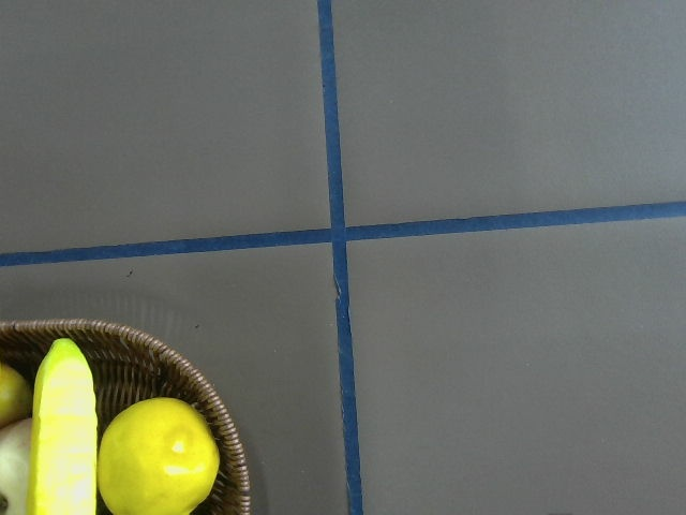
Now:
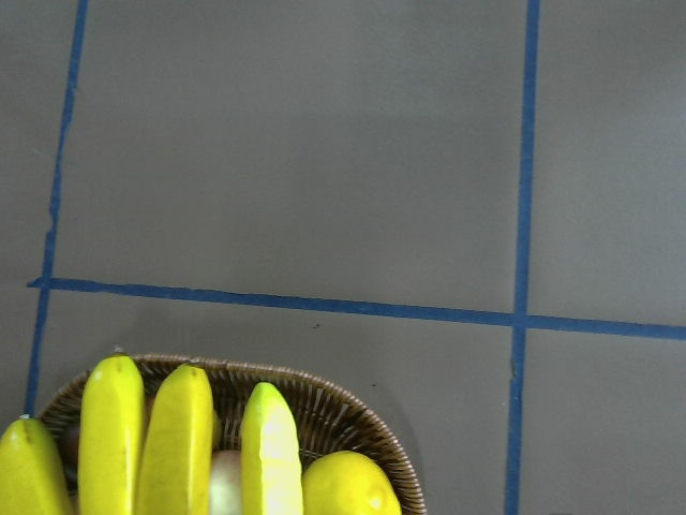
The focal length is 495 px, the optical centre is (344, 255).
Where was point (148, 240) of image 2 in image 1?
out of view
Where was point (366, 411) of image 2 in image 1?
[165, 351]
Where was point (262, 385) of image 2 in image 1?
[57, 342]
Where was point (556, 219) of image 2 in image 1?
[364, 120]
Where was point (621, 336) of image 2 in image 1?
[444, 235]
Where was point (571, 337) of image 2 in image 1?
[393, 244]
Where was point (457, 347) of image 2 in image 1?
[277, 273]
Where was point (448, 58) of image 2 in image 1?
out of view
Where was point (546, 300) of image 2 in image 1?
[363, 209]
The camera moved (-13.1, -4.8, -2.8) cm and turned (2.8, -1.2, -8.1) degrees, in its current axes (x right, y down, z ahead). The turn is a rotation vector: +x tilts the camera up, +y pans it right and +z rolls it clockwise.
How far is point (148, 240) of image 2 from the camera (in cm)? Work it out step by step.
Same point in image 1: out of view, so can't triangulate
Depth ≈ 42.3 cm
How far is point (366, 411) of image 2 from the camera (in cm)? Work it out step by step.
Same point in image 1: (165, 351)
Lens distortion: small
Corrected for the turn = (165, 351) rotated by (-2.8, 1.2, 8.1) degrees = (162, 350)
Parallax in x = 162 - 366 = -204 px
Pixels from centre = 162 - 344 = -182 px
Depth = (focal length × move right - pixels from centre × move ahead) / parallax = (495 × (-13.1) - (-182) × (-2.8)) / (-204) = (-6484.5 - 509.6) / (-204) = -6994.1 / (-204) = 34.3 cm
